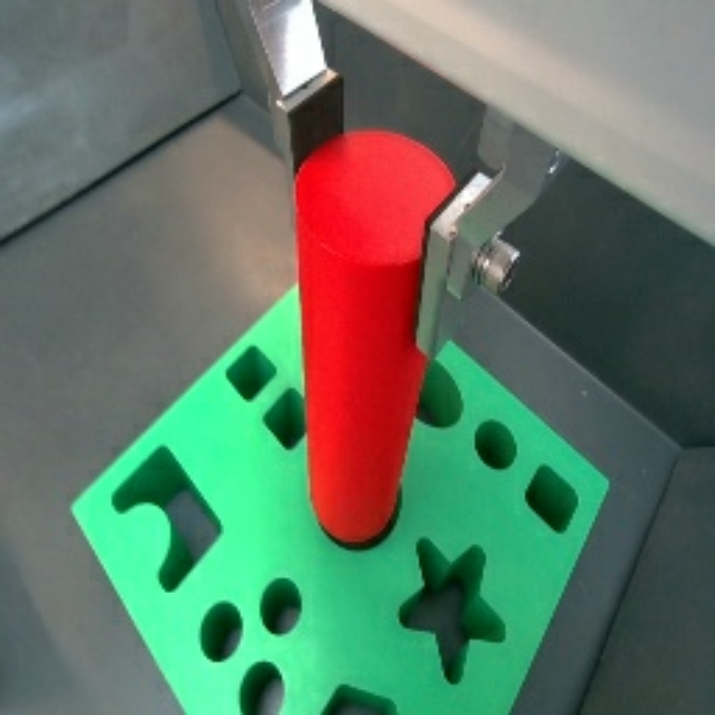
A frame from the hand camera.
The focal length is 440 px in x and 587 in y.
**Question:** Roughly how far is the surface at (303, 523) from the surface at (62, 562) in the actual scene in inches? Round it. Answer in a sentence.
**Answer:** The distance from the surface at (303, 523) to the surface at (62, 562) is 7 inches.

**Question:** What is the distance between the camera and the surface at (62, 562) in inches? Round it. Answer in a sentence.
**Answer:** From the lens, the surface at (62, 562) is about 11 inches away.

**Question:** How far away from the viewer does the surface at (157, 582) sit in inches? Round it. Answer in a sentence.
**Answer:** The z-distance from the camera to the surface at (157, 582) is 9 inches.

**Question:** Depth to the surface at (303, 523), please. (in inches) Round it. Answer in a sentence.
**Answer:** The camera is separated from the surface at (303, 523) by 10 inches.

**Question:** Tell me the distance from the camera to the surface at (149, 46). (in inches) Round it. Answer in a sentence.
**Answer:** The picture puts the surface at (149, 46) at a depth of 19 inches.

